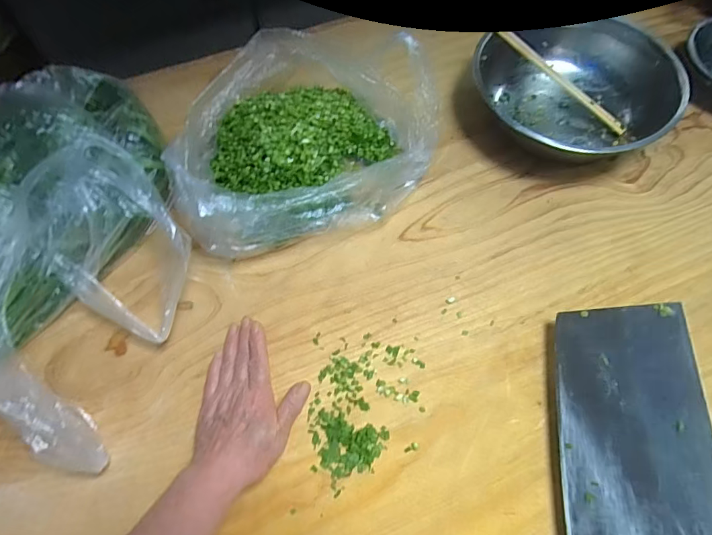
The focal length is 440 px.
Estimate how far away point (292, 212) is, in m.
0.465
